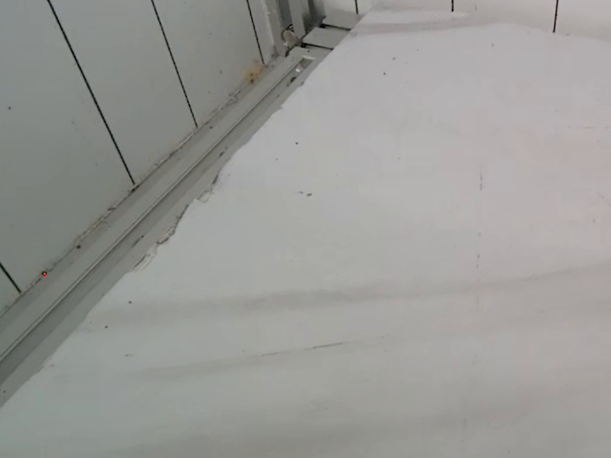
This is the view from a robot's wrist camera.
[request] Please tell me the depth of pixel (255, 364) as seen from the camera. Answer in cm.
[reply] About 26.4 cm from the camera.
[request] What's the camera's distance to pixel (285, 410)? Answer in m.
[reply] 0.244 m or so.
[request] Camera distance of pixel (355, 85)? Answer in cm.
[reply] About 41.7 cm.
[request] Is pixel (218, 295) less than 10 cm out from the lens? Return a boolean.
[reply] False
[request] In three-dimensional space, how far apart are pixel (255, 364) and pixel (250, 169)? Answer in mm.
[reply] Looks like 135 mm.
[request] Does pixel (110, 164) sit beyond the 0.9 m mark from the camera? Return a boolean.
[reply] False
